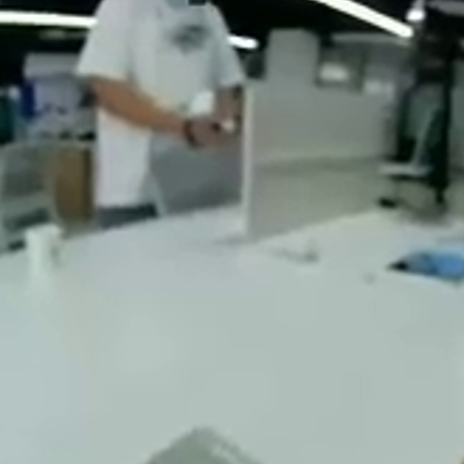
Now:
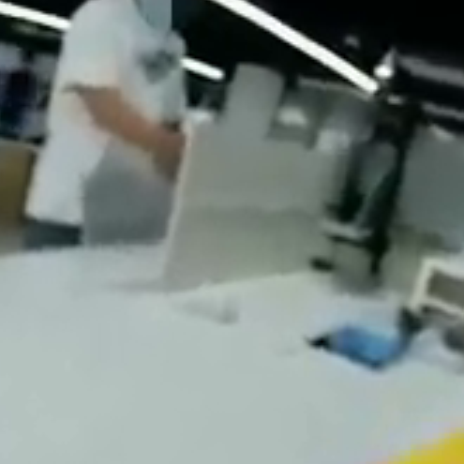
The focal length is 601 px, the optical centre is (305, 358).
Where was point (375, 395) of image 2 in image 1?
[460, 304]
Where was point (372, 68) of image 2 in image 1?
[404, 14]
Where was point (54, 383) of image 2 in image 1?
[166, 327]
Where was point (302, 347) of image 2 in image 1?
[384, 272]
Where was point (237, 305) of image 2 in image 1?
[317, 246]
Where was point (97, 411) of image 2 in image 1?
[209, 344]
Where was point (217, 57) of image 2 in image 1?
[249, 27]
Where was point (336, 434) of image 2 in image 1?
[427, 339]
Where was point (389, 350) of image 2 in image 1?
out of view
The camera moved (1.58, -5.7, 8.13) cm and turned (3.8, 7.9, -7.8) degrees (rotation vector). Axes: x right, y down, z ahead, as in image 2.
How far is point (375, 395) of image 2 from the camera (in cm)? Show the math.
Same point in image 1: (460, 304)
Lens distortion: small
Without the rotation = (460, 304) rotated by (-3.8, -7.9, 7.8) degrees = (377, 360)
Disparity in y = 360 - 395 = -35 px
Pixels from centre = 360 - 358 = 2 px
Depth = (focal length × move down - pixels from centre × move ahead) / disparity = (601 × (-5.7) - 2 × 8.13) / (-35) = (-3425.7 - 16.26) / (-35) = -3441.96 / (-35) = 98.3 cm
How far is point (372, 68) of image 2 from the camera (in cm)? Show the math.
Same point in image 1: (404, 14)
Lens distortion: too large to triangulate
Depth by eye ≈ 523.9 cm
